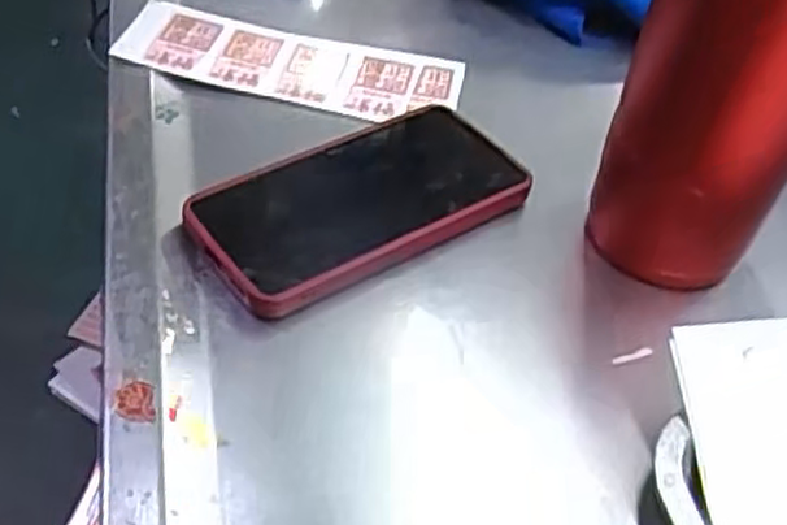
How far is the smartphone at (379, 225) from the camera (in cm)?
47.8
